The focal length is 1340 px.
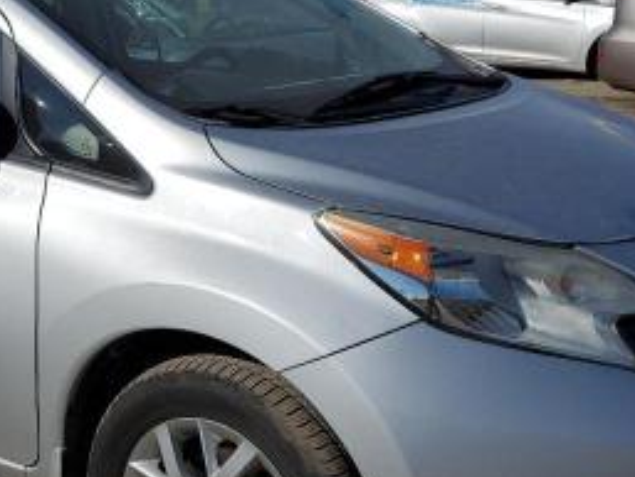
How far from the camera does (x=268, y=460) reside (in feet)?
8.74

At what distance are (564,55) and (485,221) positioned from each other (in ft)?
38.3

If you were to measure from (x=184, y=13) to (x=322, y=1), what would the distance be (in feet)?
2.15

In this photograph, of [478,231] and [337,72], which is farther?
[337,72]

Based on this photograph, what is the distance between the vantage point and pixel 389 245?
2627 millimetres

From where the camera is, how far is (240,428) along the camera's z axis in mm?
2681

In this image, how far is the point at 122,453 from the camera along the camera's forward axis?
113 inches

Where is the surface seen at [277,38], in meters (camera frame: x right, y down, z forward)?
(-0.11, -0.54, 3.65)

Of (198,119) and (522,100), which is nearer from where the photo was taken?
(198,119)

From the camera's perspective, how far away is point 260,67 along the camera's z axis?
3.42 meters

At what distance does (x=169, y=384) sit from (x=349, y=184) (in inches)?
21.8

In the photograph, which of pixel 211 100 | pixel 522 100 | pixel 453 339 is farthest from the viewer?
pixel 522 100

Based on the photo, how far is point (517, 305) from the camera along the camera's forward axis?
261 centimetres

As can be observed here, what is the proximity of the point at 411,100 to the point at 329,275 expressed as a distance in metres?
0.97

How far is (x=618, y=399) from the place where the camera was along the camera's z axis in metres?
2.55

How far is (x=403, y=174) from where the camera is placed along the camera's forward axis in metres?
2.85

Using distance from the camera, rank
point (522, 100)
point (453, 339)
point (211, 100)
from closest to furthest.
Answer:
1. point (453, 339)
2. point (211, 100)
3. point (522, 100)

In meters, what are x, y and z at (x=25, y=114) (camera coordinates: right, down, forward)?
(-0.67, -0.29, 3.06)

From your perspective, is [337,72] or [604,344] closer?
[604,344]

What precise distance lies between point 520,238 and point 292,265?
0.45 metres

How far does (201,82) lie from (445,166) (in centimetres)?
64

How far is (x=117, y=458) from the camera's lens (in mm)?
2880

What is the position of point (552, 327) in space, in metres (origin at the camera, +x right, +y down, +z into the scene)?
(0.44, 0.17, 2.59)
